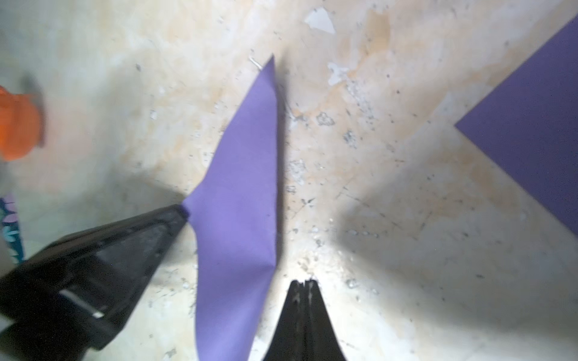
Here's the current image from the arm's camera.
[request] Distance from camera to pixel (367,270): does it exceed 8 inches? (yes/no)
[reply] No.
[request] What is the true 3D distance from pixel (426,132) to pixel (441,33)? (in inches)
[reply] 1.6 inches.
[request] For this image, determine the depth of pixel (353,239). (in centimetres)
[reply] 11.4 centimetres.
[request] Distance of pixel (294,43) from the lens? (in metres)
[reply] 0.120 metres.
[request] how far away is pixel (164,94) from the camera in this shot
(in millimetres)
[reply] 176 millimetres.
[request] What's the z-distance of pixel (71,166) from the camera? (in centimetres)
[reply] 27.4 centimetres.
